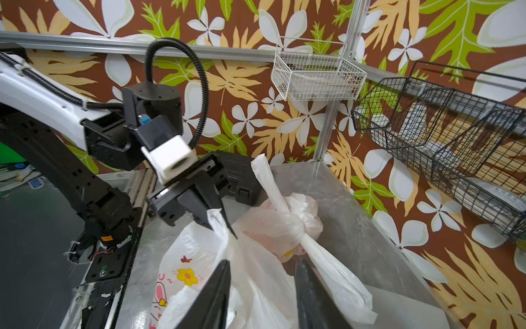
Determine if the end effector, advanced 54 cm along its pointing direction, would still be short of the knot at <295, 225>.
no
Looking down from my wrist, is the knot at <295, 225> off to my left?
no
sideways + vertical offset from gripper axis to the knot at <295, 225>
right by 6.8 cm, down by 19.0 cm
